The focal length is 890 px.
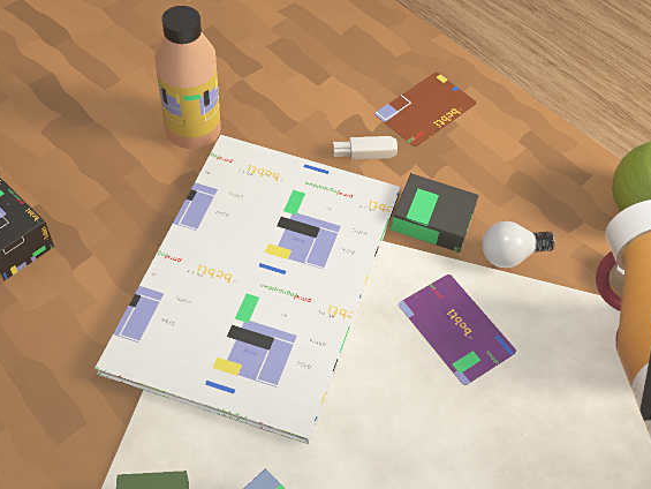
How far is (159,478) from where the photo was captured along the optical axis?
59.7 centimetres

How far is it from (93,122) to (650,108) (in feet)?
5.253

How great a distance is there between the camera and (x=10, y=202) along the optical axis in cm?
70.7

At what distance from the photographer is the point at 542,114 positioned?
0.840 m

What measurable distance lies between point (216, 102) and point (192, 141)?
43 mm

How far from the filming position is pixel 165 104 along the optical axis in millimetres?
759

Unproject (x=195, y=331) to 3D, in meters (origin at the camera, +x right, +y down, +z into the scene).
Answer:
(-0.098, 0.066, 0.676)

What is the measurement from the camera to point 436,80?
2.813ft

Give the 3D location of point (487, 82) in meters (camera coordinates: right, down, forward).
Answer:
(0.158, -0.157, 0.860)

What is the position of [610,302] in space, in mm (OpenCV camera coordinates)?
(221, 45, 688)

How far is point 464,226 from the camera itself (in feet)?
2.402

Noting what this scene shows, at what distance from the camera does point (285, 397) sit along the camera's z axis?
2.130 feet

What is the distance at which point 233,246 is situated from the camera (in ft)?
2.369

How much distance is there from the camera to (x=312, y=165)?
0.774 m
